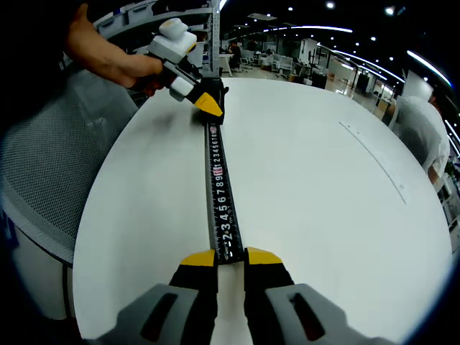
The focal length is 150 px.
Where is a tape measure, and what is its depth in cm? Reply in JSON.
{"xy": [224, 228], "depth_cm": 13.0}
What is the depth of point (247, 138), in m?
0.251
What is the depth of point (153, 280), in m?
0.104
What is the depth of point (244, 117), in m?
0.304
